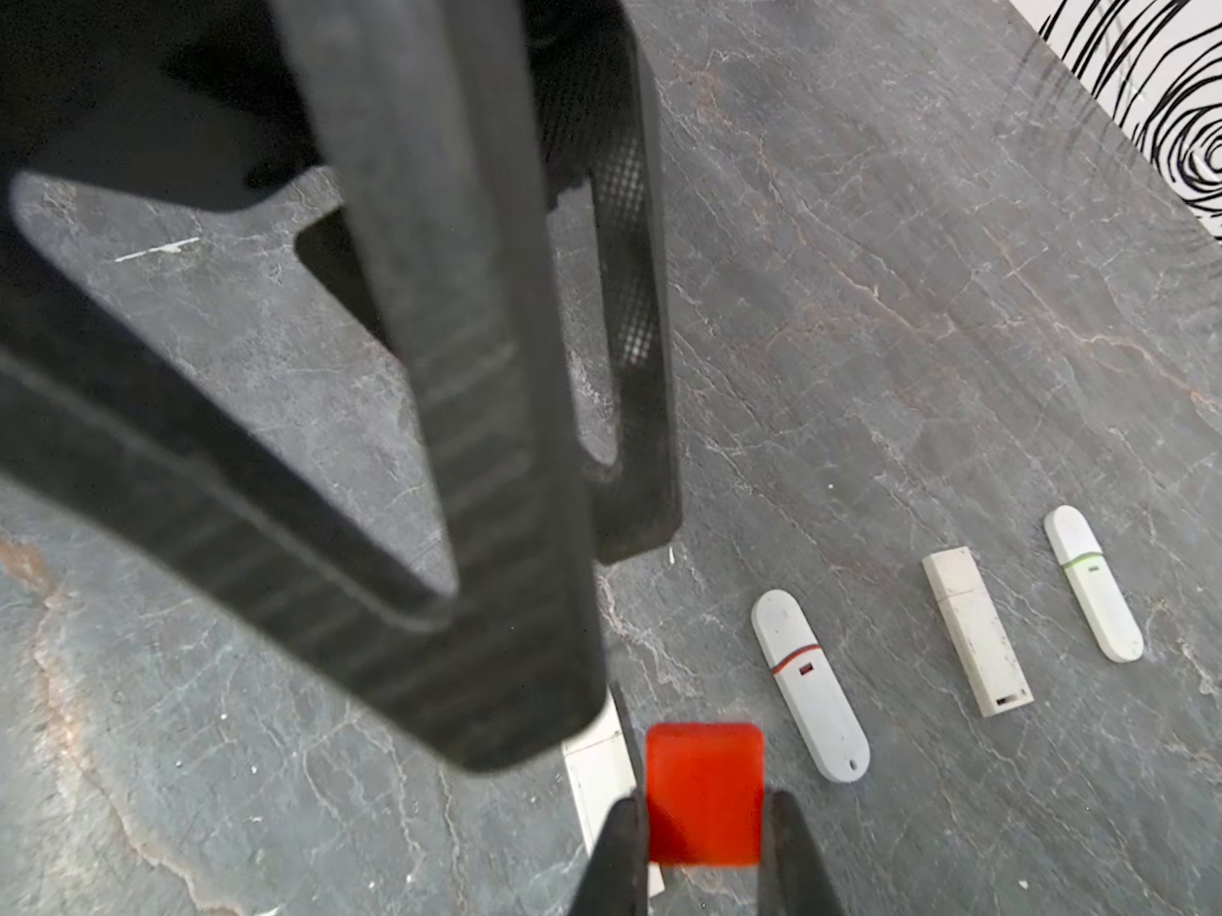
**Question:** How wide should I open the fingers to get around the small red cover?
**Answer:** Around 0.6 inches, I'd say.

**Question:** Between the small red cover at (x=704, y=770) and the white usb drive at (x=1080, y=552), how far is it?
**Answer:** About 9.2 inches apart.

